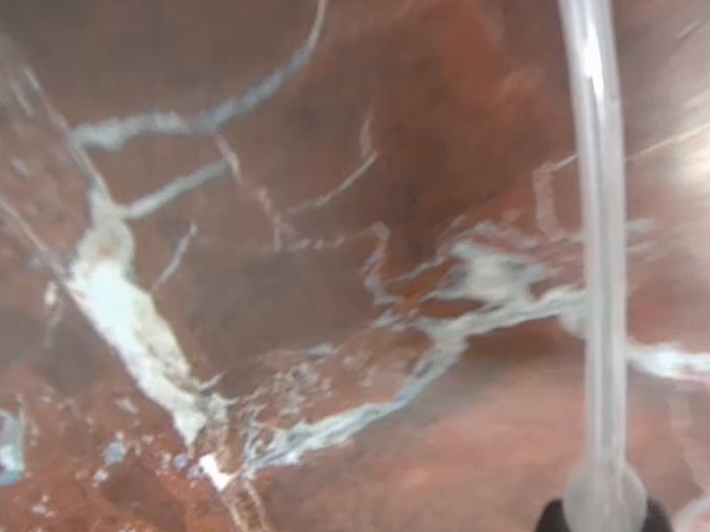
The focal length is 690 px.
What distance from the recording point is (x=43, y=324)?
137 millimetres

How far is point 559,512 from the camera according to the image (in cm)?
9.1

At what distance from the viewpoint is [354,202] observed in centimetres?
11.5

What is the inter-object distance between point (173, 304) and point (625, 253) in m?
0.073

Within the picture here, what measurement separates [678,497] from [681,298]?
4.2 cm

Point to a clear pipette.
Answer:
[586,41]

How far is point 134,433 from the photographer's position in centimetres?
14.4

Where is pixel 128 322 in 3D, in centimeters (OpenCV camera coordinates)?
(-3.3, 0.7, 13.3)

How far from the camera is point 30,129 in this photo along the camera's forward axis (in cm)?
12.1

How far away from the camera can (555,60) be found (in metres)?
0.097

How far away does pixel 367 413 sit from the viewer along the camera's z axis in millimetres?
134

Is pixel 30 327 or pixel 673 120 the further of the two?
pixel 30 327

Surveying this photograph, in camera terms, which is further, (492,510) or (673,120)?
(492,510)

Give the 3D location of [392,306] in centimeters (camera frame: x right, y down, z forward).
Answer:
(0.7, 0.6, 12.3)

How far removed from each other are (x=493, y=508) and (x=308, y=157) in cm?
7.2

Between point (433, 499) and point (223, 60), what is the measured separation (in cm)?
8.2

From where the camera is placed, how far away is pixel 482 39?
0.323ft
